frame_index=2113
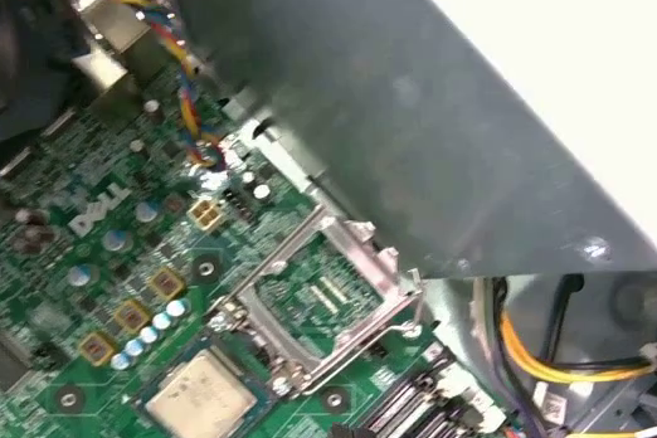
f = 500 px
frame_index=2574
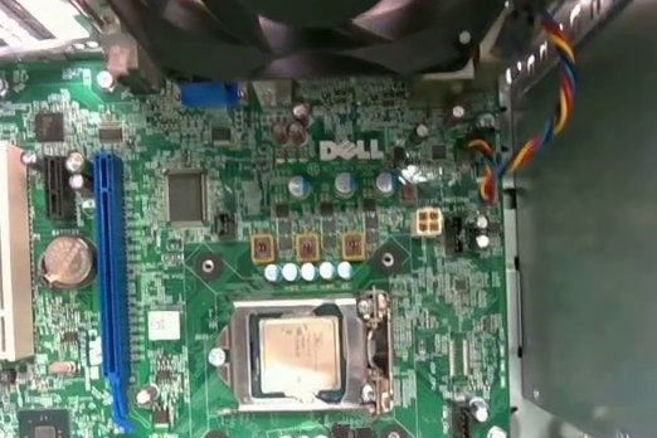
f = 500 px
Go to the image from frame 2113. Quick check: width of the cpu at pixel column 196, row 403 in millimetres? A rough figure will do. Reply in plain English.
About 33 mm.
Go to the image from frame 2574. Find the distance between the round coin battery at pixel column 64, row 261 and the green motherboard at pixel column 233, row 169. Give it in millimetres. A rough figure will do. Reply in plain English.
Estimated: 79 mm.
